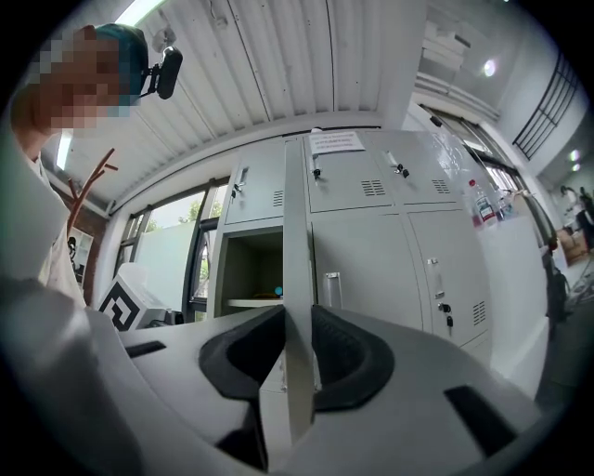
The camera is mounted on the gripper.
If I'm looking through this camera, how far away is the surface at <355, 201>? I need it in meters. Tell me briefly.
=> Close to 0.396 m.
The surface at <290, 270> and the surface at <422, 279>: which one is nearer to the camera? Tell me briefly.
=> Should be the surface at <290, 270>.
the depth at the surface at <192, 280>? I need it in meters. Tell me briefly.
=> It's 1.178 m away.
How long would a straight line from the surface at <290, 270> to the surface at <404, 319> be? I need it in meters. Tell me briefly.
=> The distance is about 0.340 m.
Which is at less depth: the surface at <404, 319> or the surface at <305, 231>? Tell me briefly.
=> The surface at <305, 231> is closer.
